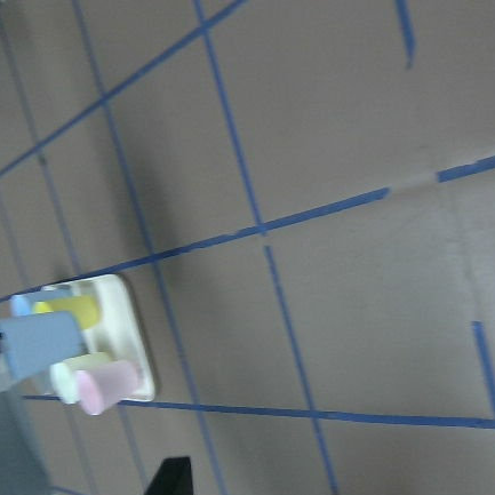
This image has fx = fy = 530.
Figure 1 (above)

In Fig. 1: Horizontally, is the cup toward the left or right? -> left
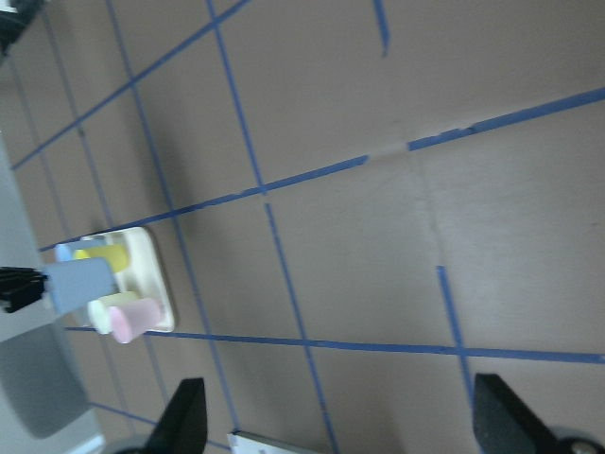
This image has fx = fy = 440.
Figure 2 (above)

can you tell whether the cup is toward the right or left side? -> left
